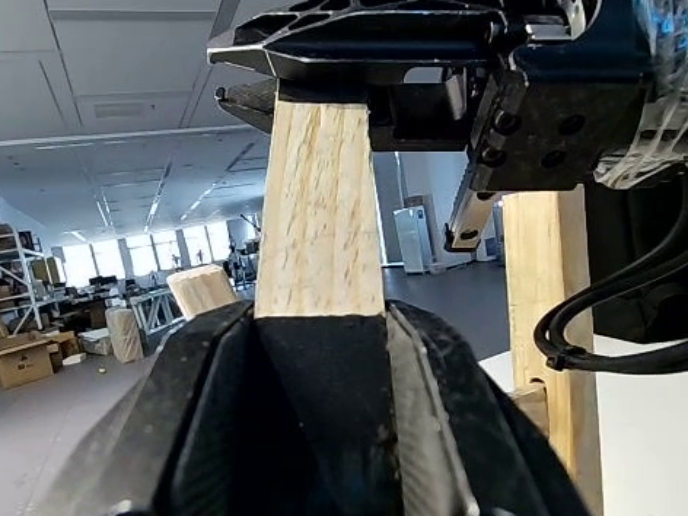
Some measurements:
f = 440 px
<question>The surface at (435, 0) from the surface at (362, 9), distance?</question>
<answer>2.4 centimeters.</answer>
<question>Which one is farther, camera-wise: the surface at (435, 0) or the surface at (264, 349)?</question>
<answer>The surface at (435, 0).</answer>
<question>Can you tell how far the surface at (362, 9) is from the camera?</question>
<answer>12.3 centimeters.</answer>
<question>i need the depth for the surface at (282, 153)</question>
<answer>11.3 centimeters.</answer>
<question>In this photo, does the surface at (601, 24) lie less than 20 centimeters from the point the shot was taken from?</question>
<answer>Yep.</answer>
